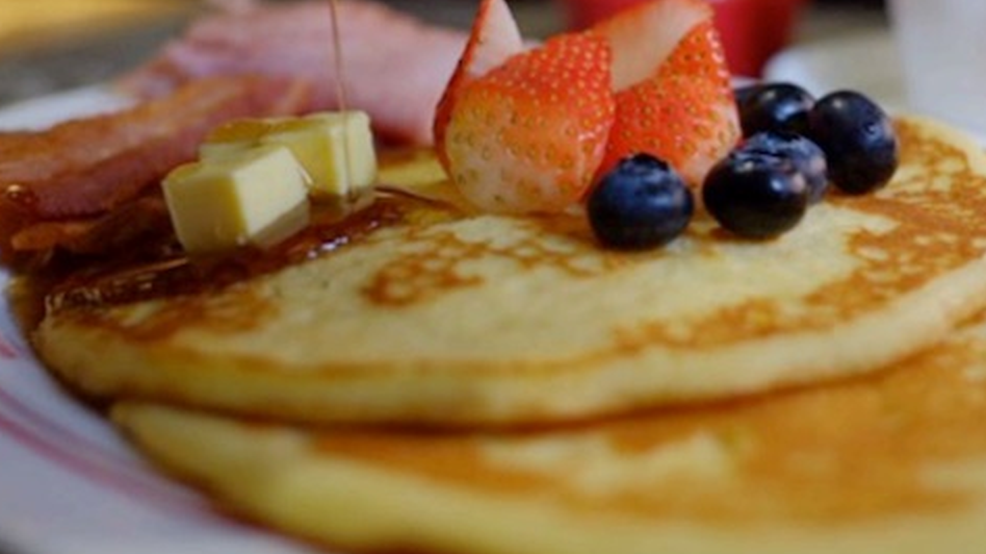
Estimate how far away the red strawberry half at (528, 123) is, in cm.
33.6
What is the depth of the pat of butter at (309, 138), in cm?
34.5
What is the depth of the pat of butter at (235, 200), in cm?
32.3
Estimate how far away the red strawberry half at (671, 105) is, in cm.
34.5
